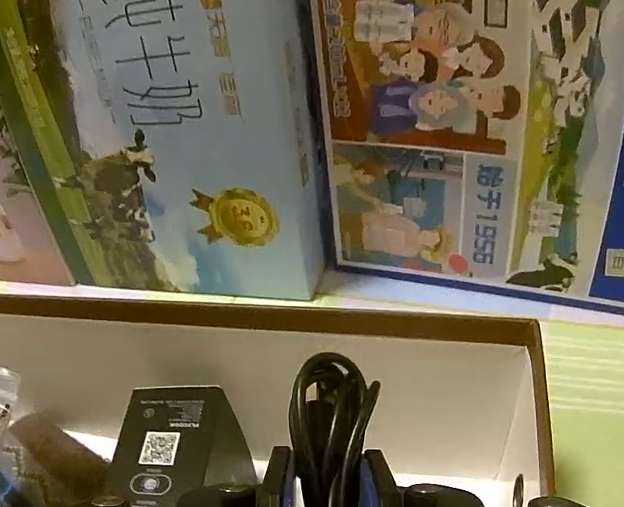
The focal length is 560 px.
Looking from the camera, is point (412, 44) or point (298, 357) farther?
point (412, 44)

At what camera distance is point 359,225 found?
394mm

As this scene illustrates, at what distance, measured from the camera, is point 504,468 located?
0.25m

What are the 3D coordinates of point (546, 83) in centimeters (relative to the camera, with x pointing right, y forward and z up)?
(12.8, 29.1, 9.7)

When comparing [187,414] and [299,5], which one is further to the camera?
[299,5]

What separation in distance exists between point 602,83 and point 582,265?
12.6 cm

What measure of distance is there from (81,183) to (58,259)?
8.9 centimetres

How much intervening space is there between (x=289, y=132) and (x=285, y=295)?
12.6 cm

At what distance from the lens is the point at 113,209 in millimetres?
385

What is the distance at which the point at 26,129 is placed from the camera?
35.5 centimetres

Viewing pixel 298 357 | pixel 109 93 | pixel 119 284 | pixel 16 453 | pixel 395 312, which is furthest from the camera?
pixel 119 284

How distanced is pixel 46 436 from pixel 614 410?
0.33 metres

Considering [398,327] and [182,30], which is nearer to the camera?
[398,327]

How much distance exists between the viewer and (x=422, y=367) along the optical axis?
0.23 meters

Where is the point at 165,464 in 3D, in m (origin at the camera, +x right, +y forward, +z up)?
(-0.059, 0.213, -0.083)

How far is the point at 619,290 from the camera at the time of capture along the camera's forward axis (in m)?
0.35

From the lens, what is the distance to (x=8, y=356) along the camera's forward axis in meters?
0.29

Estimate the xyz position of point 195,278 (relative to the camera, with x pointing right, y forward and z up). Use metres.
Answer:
(-0.084, 0.411, -0.017)

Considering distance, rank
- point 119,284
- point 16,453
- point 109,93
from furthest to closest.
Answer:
point 119,284, point 109,93, point 16,453

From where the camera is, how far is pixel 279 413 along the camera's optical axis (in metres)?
0.26

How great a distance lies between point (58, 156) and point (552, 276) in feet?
1.13

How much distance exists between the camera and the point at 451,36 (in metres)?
0.29

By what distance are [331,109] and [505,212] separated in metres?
0.13
